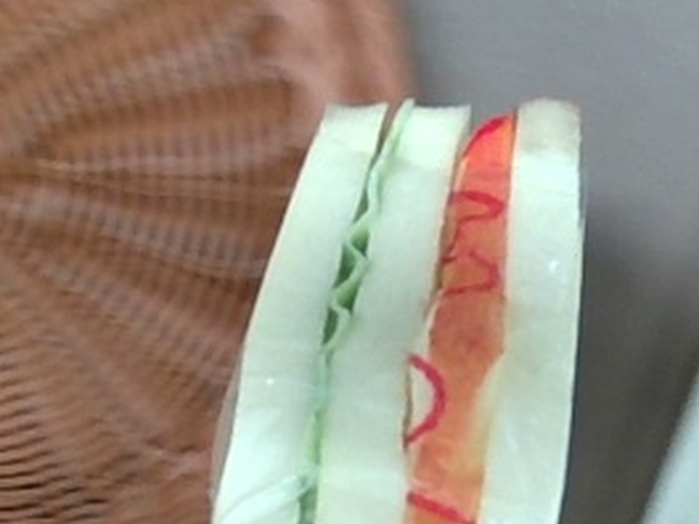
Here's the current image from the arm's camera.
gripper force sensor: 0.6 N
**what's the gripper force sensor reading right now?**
the gripper force sensor reads 0.6 N.

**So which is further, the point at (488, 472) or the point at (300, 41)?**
point at (300, 41)

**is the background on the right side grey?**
yes, it's grey over there.

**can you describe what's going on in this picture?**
a layered sandwich, maybe a toy one, stands upright in the middle with pale slices and green and orange-red fillings. behind it on the left is something brown with a ridged, woven-looking texture, and the right side is plain grey.

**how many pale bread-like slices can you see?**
three slices

